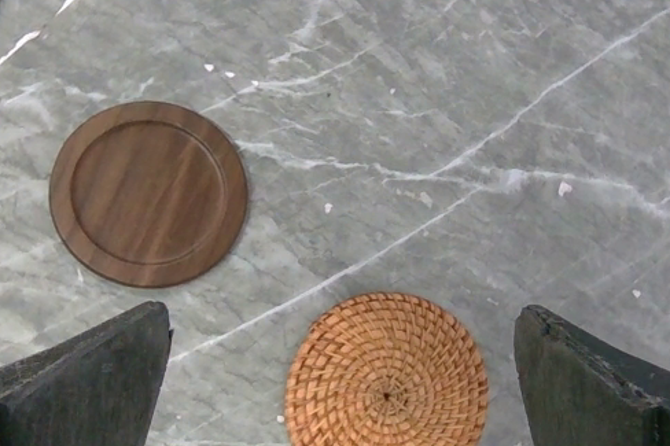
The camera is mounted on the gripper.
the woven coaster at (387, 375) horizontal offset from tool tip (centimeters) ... 1.8 to the right
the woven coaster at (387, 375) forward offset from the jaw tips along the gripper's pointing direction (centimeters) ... 6.2
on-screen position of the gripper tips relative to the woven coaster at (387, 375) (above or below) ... above
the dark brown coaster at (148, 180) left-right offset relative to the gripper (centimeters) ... 9.7 to the left
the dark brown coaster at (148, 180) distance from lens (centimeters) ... 28.3
